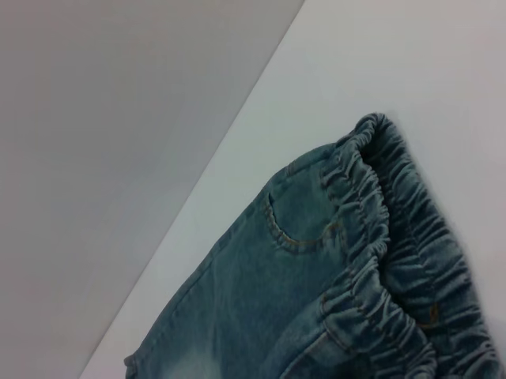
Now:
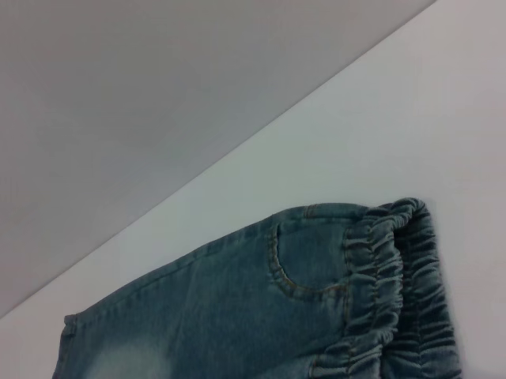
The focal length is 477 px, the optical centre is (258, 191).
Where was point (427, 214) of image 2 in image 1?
[389, 123]
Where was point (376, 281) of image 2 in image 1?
[360, 203]
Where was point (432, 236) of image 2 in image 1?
[399, 142]
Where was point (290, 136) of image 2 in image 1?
[260, 111]
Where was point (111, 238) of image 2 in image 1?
[143, 273]
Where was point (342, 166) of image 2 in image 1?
[309, 117]
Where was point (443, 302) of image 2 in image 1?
[426, 198]
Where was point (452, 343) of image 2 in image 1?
[446, 232]
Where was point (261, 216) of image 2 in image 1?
[256, 195]
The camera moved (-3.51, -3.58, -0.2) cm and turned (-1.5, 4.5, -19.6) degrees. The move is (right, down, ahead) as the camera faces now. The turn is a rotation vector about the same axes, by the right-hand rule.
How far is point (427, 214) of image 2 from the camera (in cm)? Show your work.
In image 1: (389, 123)
Lens distortion: small
Without the rotation = (389, 123) rotated by (1.5, -4.5, 19.6) degrees = (367, 153)
Disparity in y = 153 - 214 = -61 px
Pixels from centre = 153 - 191 = -38 px
Depth = (focal length · move down - pixels from centre · move ahead) / disparity = (477 · (-3.58) - (-38) · (-0.2)) / (-61) = (-1707.66 - 7.6) / (-61) = -1715.26 / (-61) = 28.1 cm
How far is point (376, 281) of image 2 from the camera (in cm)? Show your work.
In image 1: (360, 203)
Lens distortion: small
Without the rotation = (360, 203) rotated by (1.5, -4.5, 19.6) degrees = (314, 217)
Disparity in y = 217 - 281 = -64 px
Pixels from centre = 217 - 191 = 26 px
Depth = (focal length · move down - pixels from centre · move ahead) / disparity = (477 · (-3.58) - 26 · (-0.2)) / (-64) = (-1707.66 - (-5.2)) / (-64) = -1702.46 / (-64) = 26.6 cm
